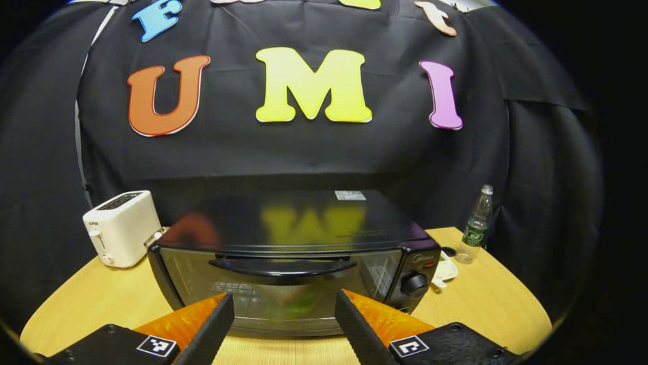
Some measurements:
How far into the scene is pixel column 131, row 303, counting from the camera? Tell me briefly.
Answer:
About 22 cm from the camera.
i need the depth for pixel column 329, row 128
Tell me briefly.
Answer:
Roughly 59 cm.
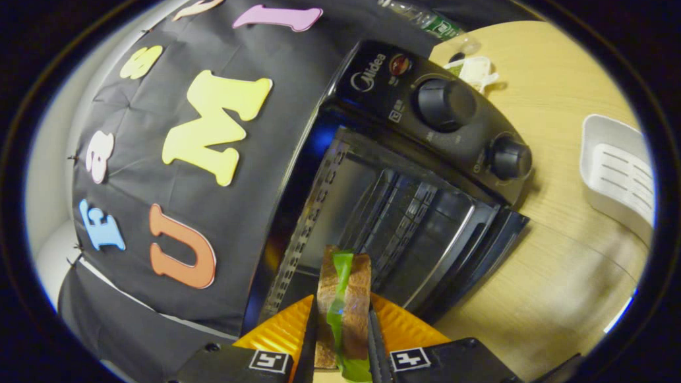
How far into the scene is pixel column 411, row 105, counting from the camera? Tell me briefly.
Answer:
About 10 cm from the camera.
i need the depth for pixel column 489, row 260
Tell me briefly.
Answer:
Roughly 15 cm.
